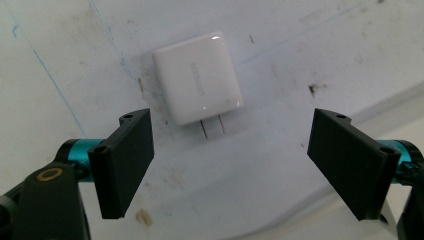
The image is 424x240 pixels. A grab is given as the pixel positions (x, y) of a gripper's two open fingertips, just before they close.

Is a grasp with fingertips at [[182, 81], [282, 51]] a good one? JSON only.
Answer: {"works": false, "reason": "slips"}

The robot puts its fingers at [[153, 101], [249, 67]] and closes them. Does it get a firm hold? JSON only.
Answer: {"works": true}

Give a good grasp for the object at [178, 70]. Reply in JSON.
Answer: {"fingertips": [[150, 95], [248, 63]]}

